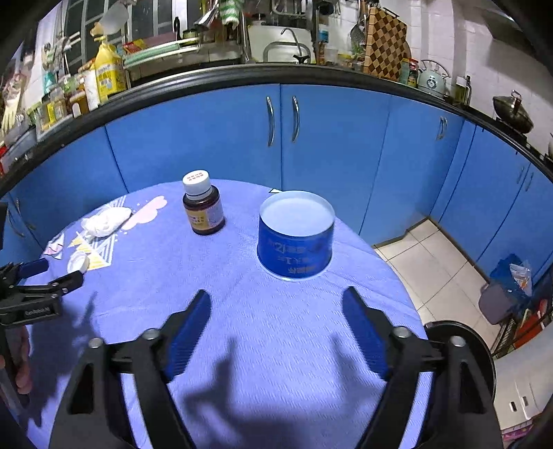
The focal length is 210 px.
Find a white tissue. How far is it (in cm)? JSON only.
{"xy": [100, 225], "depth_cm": 23.1}
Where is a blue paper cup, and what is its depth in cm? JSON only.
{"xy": [296, 220], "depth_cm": 18.5}
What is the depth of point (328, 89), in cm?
40.6
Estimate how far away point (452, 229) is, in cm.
97.7
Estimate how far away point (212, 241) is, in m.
0.238
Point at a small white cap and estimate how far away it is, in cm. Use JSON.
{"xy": [196, 181], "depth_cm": 20.6}
